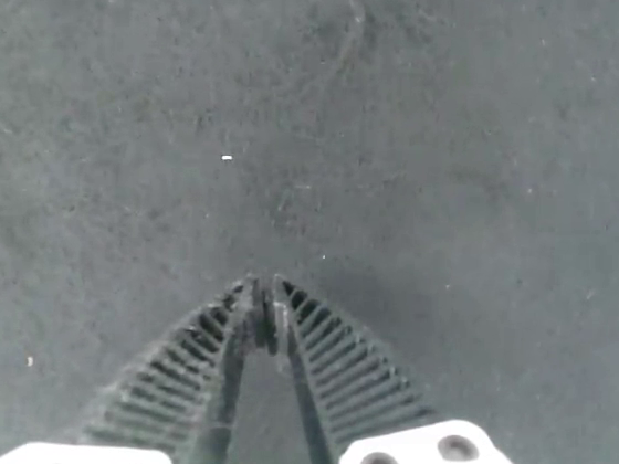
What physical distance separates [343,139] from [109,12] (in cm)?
7.1

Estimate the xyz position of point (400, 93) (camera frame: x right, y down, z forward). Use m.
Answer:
(0.027, -0.041, 0.150)

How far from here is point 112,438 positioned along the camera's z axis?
7.9cm

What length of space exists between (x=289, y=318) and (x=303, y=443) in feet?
0.198

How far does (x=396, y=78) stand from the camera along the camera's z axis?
14.9 centimetres

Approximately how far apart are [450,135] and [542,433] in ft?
0.340

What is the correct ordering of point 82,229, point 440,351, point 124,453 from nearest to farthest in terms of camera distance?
point 124,453
point 82,229
point 440,351

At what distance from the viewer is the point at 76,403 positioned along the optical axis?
13.9 cm

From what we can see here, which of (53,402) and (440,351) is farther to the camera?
(440,351)

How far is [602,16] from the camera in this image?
0.161 meters

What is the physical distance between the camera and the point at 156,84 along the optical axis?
0.446ft

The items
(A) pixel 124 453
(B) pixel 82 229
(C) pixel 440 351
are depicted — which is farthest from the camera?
(C) pixel 440 351

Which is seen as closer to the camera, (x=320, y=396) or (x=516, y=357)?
(x=320, y=396)

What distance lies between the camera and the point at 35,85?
0.130 metres

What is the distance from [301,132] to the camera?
14.5 cm

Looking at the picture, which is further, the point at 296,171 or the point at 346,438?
the point at 296,171

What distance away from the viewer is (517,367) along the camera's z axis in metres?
0.165

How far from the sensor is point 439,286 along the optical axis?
0.158 meters

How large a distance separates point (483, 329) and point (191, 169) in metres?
0.103

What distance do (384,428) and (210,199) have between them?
0.082 m

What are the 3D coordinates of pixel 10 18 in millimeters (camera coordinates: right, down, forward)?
(-77, -55, 128)

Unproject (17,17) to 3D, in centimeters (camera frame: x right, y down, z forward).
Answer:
(-7.5, -5.5, 12.8)

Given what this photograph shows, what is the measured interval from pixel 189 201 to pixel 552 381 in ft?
0.429
